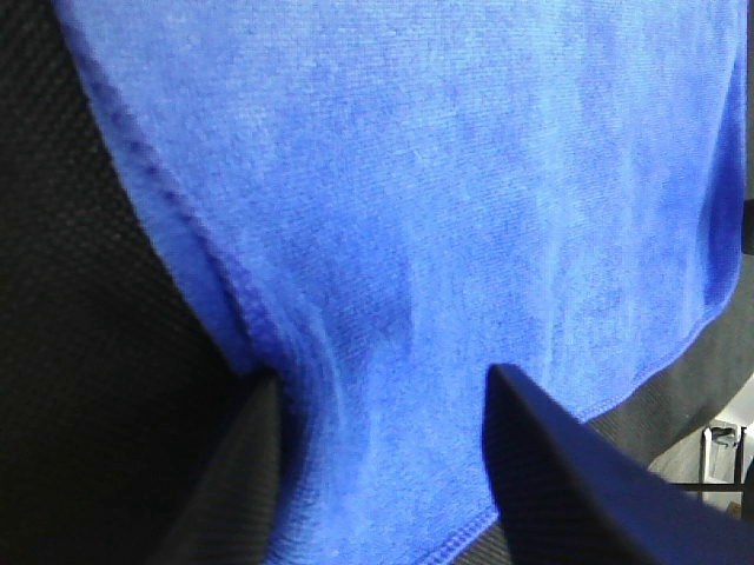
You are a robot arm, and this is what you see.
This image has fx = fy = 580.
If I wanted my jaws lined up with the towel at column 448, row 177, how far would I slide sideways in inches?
Maybe 0.8 inches right.
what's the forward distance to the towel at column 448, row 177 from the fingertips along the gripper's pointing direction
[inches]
1.7 inches forward.
